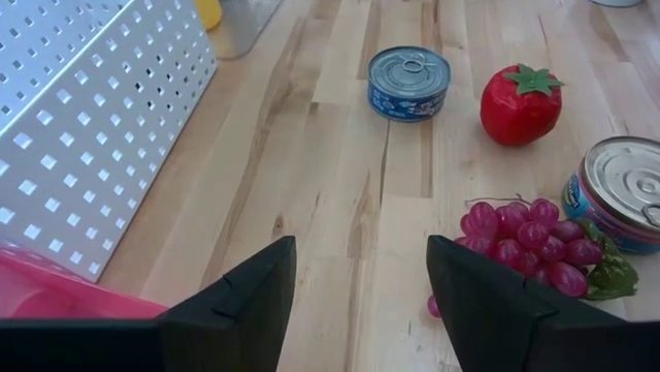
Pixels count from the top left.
### Width of the can please. (Unit: centimeters) Just the number.
7.8

### Checking: how far is the strawberry near (521, 103) from the can near (409, 81)? (Unit: centimeters) Just the number.
10.2

